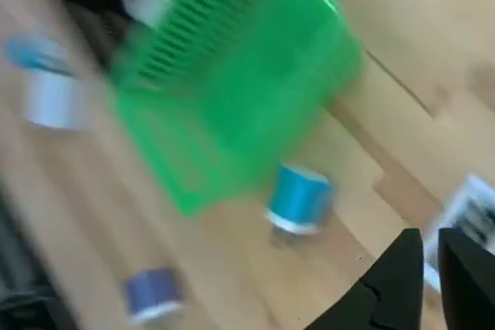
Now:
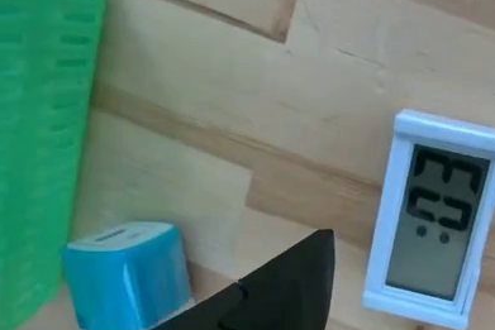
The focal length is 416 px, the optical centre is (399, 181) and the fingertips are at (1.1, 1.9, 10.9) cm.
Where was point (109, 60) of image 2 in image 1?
[348, 90]
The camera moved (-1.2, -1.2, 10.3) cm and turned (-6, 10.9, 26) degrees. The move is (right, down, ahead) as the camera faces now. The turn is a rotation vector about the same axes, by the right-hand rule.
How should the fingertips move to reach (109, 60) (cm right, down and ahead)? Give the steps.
In image 1: (348, 90)
Lens distortion: small
With the camera's turn undone = (348, 90) rotated by (6, -10.9, -26) degrees = (216, 92)
Disparity in x = 216 - 109 = 107 px
Pixels from centre = 216 - 399 = -183 px
Depth = (focal length * move right - pixels from centre * move ahead) / disparity = (416 * (-1.2) - (-183) * 10.3) / 107 = (-499.2 - (-1884.9)) / 107 = 1385.7 / 107 = 13.0 cm
Right of the camera = (x - centre x) * depth / focal length = (109 - 399) * 13.0 / 416 = -9.1 cm
Down from the camera = (y - centre y) * depth / focal length = (60 - 181) * 13.0 / 416 = -3.8 cm
Offset = (right, down, depth) - fingertips = (-9.1, -3.8, 13.0) - (1.1, 1.9, 10.9) = (-10.2, -5.7, 2.1) cm
Between the fingers? no
